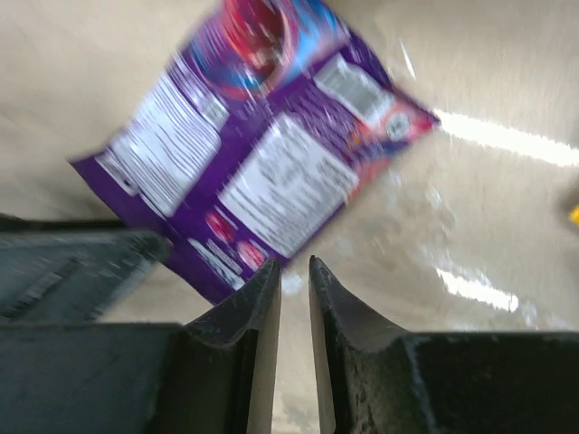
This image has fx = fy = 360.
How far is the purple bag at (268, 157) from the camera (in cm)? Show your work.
Actual size ≈ 11.5 cm
Opposite edges: (173, 59), (328, 219)
Size in pixels = √((328 − 173)² + (219 − 59)²) = 223 px
Distance from the camera = focal length × actual size / size in pixels = 360 × 11.5 / 223 = 18.6 cm
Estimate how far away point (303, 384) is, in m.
0.230
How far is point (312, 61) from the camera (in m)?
0.160
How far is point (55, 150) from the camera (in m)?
0.241
